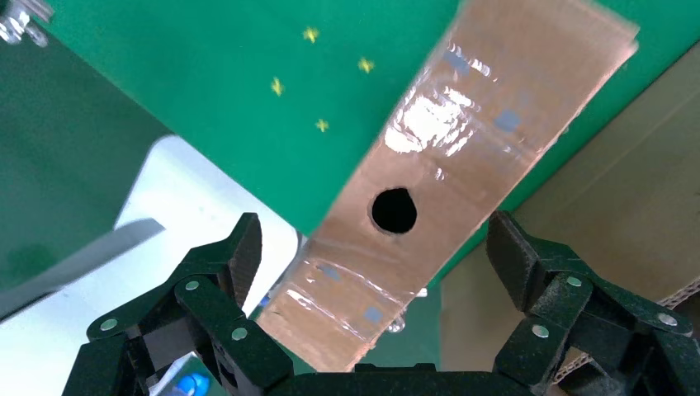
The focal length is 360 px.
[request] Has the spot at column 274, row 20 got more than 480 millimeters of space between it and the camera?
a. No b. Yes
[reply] a.
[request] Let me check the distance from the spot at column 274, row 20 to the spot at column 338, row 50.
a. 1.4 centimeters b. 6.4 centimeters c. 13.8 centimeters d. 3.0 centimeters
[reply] b.
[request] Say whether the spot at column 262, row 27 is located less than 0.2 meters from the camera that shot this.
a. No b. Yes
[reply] a.
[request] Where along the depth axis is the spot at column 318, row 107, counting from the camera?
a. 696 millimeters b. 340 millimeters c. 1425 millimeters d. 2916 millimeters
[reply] b.
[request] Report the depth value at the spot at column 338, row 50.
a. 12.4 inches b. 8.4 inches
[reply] a.
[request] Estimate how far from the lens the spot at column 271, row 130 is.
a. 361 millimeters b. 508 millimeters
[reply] a.
